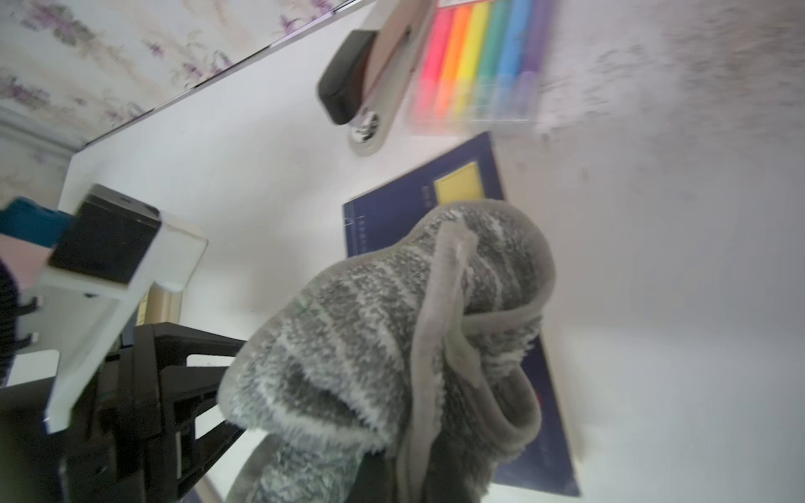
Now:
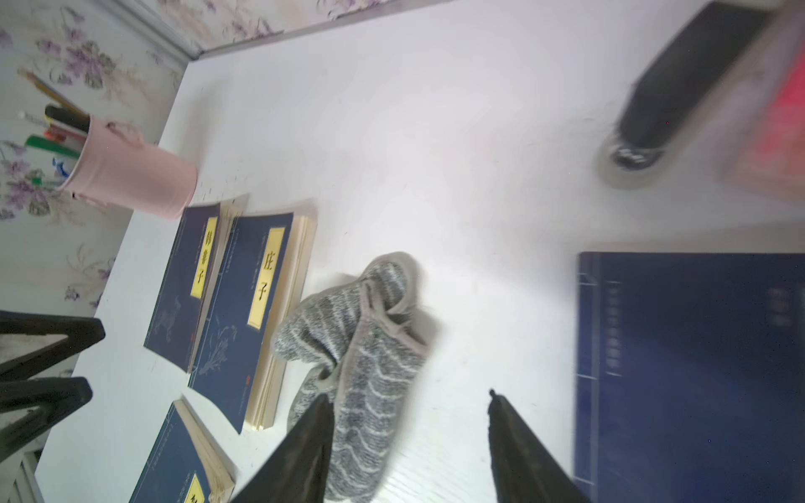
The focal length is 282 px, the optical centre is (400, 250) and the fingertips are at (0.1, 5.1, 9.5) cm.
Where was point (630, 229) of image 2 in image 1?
[371, 180]
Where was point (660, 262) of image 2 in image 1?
[377, 193]
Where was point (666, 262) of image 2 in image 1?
[379, 192]
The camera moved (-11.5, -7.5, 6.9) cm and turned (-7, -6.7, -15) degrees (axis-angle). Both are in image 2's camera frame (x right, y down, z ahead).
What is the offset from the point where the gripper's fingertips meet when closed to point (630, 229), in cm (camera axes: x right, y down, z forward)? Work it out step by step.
Match in image 1: (371, 180)
Lens distortion: small
Corrected for the turn = (371, 180) rotated by (7, 6.7, 15) degrees = (428, 142)
Parallax in x = 428 - 630 = -202 px
Pixels from centre = 428 - 400 = 28 px
Depth = (focal length × move right - pixels from centre × move ahead) / parallax = (282 × (-11.5) - 28 × 6.9) / (-202) = (-3243 - 193.2) / (-202) = -3436.2 / (-202) = 17.0 cm
Right of the camera = (x - centre x) × depth / focal length = (630 - 400) × 17.0 / 282 = 13.9 cm
Down from the camera = (y - centre y) × depth / focal length = (229 - 250) × 17.0 / 282 = -1.3 cm
Offset = (right, down, depth) - fingertips = (13.9, -1.3, 17.0) - (0.1, 5.1, 9.5) = (13.8, -6.4, 7.5) cm
If I closed now, would that point be between the fingertips? no
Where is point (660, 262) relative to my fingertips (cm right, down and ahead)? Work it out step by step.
Match in image 1: (377, 193)
Lens distortion: small
Corrected for the turn = (377, 193) rotated by (7, 6.7, 15) degrees = (430, 157)
Parallax in x = 430 - 660 = -230 px
Pixels from centre = 430 - 400 = 30 px
Depth = (focal length × move right - pixels from centre × move ahead) / parallax = (282 × (-11.5) - 30 × 6.9) / (-230) = (-3243 - 207) / (-230) = -3450 / (-230) = 15.0 cm
Right of the camera = (x - centre x) × depth / focal length = (660 - 400) × 15.0 / 282 = 13.8 cm
Down from the camera = (y - centre y) × depth / focal length = (262 - 250) × 15.0 / 282 = 0.6 cm
Offset = (right, down, depth) - fingertips = (13.8, 0.6, 15.0) - (0.1, 5.1, 9.5) = (13.7, -4.5, 5.5) cm
If I closed now, would that point be between the fingertips? no
